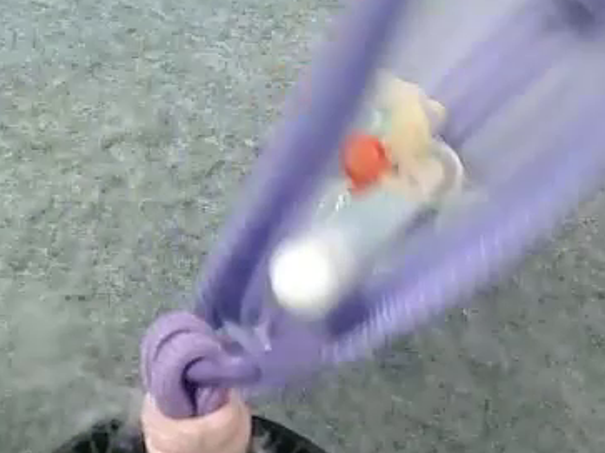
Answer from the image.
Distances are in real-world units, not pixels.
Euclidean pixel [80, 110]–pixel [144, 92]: 1.2 inches.
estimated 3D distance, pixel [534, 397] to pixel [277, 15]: 9.3 inches.
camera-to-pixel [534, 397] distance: 10.9 inches.
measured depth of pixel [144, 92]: 14.1 inches.
